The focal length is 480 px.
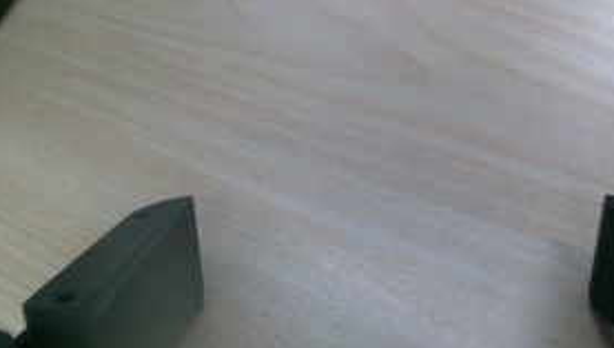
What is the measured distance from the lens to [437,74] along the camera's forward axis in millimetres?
153

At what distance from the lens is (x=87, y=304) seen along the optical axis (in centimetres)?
6.6

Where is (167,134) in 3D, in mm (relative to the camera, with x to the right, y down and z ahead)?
(-43, -12, 155)

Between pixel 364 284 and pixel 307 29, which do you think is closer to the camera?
pixel 364 284

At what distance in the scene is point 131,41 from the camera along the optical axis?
17.8cm

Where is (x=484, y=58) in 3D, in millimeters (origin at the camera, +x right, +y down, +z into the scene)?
(58, -38, 154)

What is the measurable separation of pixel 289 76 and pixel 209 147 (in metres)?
0.035

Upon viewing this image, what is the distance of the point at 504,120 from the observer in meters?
0.141

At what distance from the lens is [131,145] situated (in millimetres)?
155

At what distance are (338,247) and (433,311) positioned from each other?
0.098 ft

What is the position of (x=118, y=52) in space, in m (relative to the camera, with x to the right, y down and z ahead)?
(-0.065, -0.042, 0.176)

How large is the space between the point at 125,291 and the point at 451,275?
8.0 cm

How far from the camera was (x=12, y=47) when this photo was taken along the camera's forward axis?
18.4cm

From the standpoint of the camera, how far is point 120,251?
0.078 m

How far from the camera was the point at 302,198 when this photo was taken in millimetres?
137

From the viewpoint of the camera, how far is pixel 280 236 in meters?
0.132

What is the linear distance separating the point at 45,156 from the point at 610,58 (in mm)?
181

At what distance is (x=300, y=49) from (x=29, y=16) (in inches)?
4.14

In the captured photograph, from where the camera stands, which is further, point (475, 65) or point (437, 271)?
point (475, 65)

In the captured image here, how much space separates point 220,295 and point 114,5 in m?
0.122
